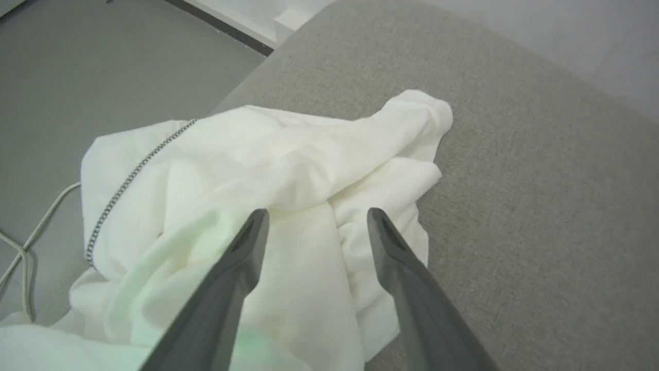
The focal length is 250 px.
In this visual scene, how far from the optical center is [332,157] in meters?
0.170

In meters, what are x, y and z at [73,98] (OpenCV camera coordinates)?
(-0.736, -0.236, 0.704)

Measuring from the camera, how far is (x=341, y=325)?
0.135m

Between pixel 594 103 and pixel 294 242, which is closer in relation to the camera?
pixel 294 242

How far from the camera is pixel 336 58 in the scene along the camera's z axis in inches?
10.38

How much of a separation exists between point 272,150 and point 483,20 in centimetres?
38.0

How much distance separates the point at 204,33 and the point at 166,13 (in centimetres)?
22.2

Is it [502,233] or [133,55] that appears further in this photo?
[133,55]

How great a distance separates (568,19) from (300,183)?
0.390 meters

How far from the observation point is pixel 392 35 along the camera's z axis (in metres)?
0.285

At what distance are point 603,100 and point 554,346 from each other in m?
0.248

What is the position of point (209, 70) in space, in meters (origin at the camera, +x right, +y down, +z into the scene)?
(-0.382, -0.353, 0.819)

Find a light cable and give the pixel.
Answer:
(31, 242)

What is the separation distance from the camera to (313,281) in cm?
13.9

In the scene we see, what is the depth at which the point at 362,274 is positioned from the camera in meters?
0.150

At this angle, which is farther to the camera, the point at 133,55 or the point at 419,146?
the point at 133,55

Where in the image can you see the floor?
[77, 67]

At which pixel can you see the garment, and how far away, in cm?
(288, 169), 15.5 cm

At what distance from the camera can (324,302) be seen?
137 millimetres

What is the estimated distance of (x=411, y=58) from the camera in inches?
10.38
